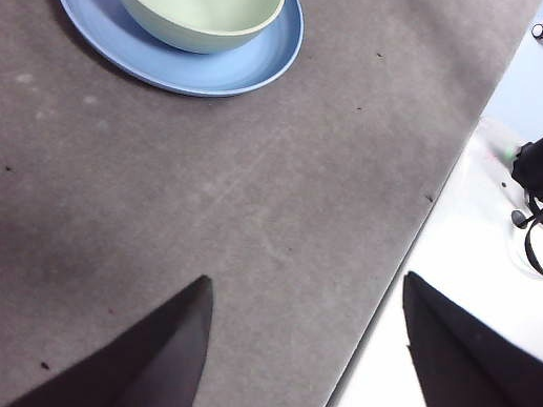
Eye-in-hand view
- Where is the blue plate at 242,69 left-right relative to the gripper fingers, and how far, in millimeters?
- left: 58 millimeters
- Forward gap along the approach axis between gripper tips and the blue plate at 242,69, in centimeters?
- about 30.4 centimeters
